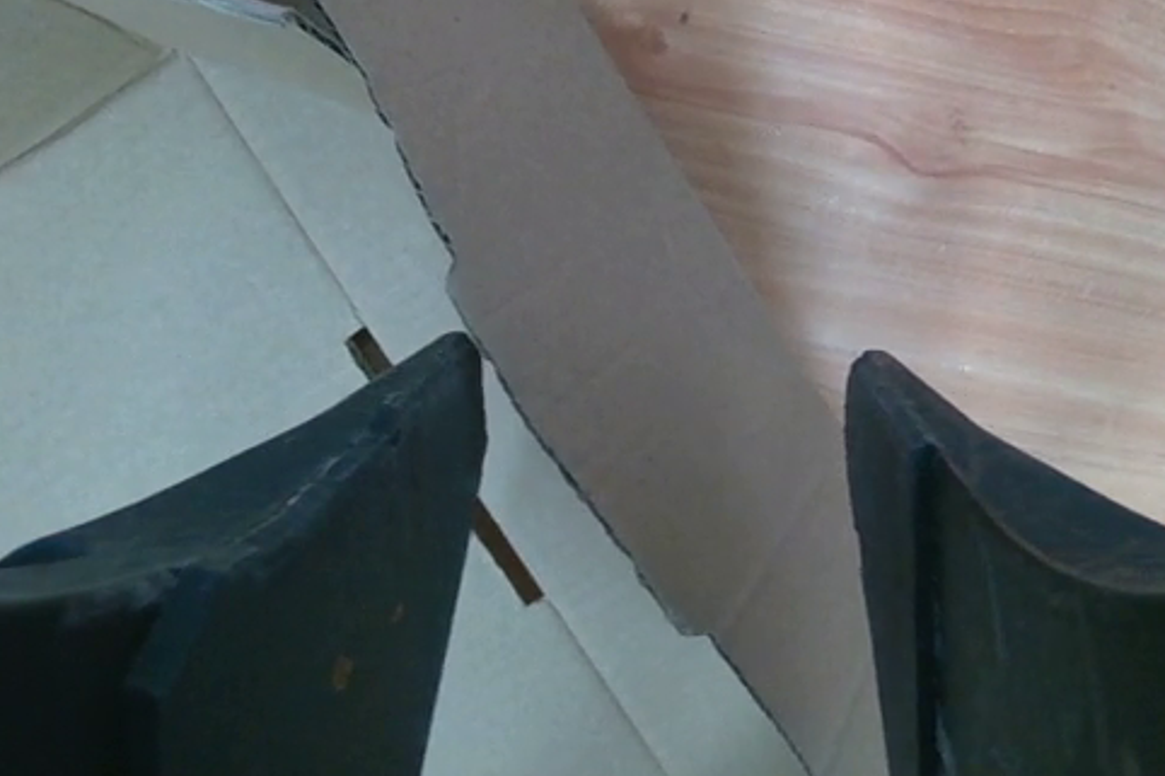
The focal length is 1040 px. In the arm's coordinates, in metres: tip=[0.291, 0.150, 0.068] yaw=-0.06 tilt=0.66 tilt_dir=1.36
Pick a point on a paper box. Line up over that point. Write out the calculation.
Paper box: at (68, 206)
Spot straight below the gripper: (644, 267)
Error right in the image ~ -0.105 m
Error up in the image ~ 0.016 m
Image right, in the arm's axes = (cos(yaw), sin(yaw)) = (cos(-0.06), sin(-0.06)) = (0.998, -0.060)
Image up, in the arm's axes = (-sin(yaw), cos(yaw)) = (0.060, 0.998)
Move = error right * image right + error up * image up = -0.105 * (0.998, -0.060) + 0.016 * (0.060, 0.998) = (-0.104, 0.022) m
Target = tip + move = (0.291, 0.150) + (-0.104, 0.022) = (0.187, 0.172) m
Distance to move = sqrt((-0.104)**2 + 0.022**2) = 0.106 m
Already lined up (within 0.02 m)? 0.106 >= 0.02, so no
